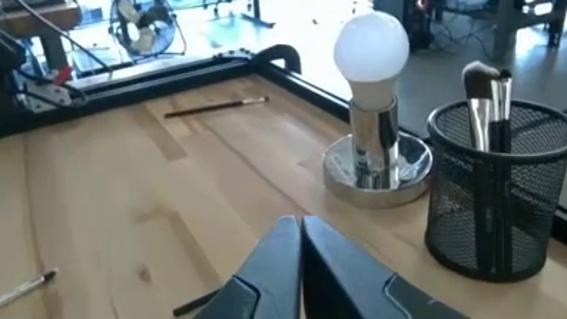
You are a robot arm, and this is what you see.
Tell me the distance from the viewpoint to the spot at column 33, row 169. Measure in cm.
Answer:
The spot at column 33, row 169 sits about 50 centimetres away.
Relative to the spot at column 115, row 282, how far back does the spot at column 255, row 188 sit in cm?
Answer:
10 centimetres, approximately.
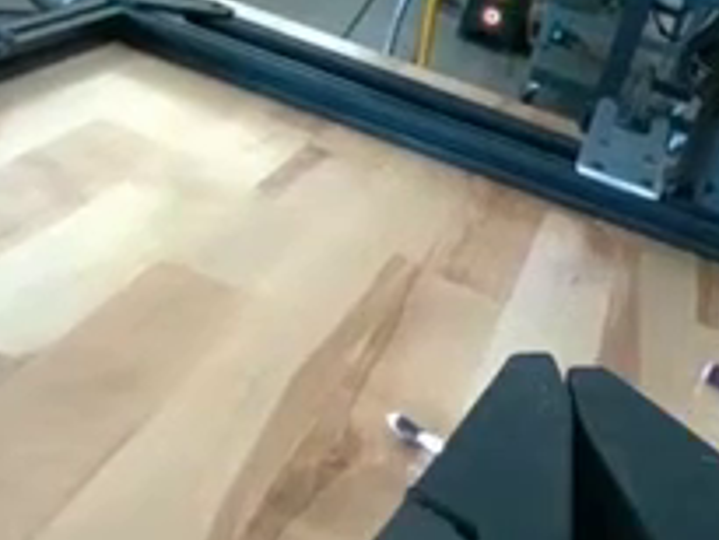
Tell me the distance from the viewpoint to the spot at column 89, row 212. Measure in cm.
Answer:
The spot at column 89, row 212 sits about 47 centimetres away.
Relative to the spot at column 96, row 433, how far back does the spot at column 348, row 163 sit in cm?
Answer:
25 centimetres, approximately.
